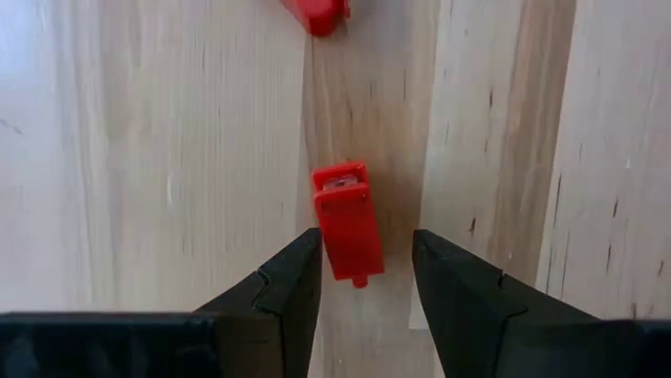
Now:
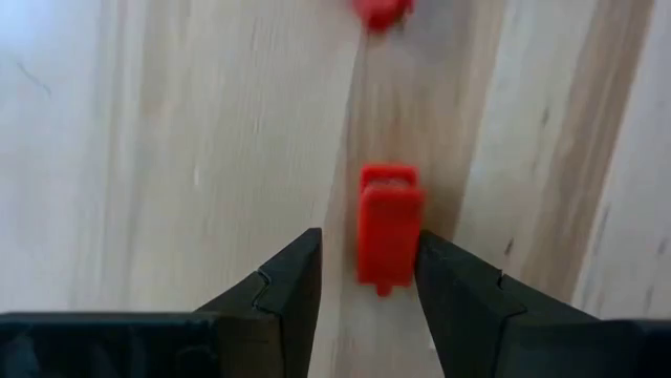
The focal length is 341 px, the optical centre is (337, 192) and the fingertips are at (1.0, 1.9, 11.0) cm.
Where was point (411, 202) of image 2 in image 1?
[366, 196]
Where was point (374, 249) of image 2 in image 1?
[342, 244]
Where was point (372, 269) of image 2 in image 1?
[344, 263]
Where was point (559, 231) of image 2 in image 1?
[518, 205]
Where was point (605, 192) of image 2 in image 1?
[556, 161]
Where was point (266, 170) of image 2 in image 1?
[234, 178]
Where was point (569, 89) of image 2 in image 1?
[511, 70]
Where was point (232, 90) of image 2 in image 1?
[191, 109]
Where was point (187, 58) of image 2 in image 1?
[144, 83]
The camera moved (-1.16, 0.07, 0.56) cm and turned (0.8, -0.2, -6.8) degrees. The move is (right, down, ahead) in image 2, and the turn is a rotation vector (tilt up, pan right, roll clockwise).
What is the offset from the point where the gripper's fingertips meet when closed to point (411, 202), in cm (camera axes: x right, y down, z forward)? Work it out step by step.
Same point in image 1: (366, 196)
Lens distortion: small
Without the rotation = (366, 196) rotated by (-0.8, 0.2, 6.8) degrees = (366, 204)
Shift in x = 366 − 411 = -45 px
Pixels from centre = 366 − 337 = 29 px
Depth = (focal length × move right − pixels from centre × move ahead) / shift = (341 × (-1.16) − 29 × 0.56) / (-45) = (-395.56 − 16.24) / (-45) = -411.8 / (-45) = 9.2 cm
Right of the camera = (x − centre x) × depth / focal length = (411 − 337) × 9.2 / 341 = 2.0 cm
Down from the camera = (y − centre y) × depth / focal length = (202 − 192) × 9.2 / 341 = 0.3 cm
Offset = (right, down, depth) − fingertips = (2.0, 0.3, 9.2) − (1.0, 1.9, 11.0) = (1.0, -1.6, -1.8) cm
Would closing now pinch that exact spot? no
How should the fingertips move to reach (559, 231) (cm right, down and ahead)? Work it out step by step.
Same point in image 1: (518, 205)
Lens distortion: small
Without the rotation = (518, 205) rotated by (-0.8, 0.2, 6.8) degrees = (517, 231)
Shift in x = 517 − 559 = -42 px
Pixels from centre = 517 − 337 = 180 px
Depth = (focal length × move right − pixels from centre × move ahead) / shift = (341 × (-1.16) − 180 × 0.56) / (-42) = (-395.56 − 100.8) / (-42) = -496.36 / (-42) = 11.8 cm
Right of the camera = (x − centre x) × depth / focal length = (559 − 337) × 11.8 / 341 = 7.7 cm
Down from the camera = (y − centre y) × depth / focal length = (231 − 192) × 11.8 / 341 = 1.3 cm
Offset = (right, down, depth) − fingertips = (7.7, 1.3, 11.8) − (1.0, 1.9, 11.0) = (6.7, -0.6, 0.8) cm
Would closing now pinch that exact spot? no
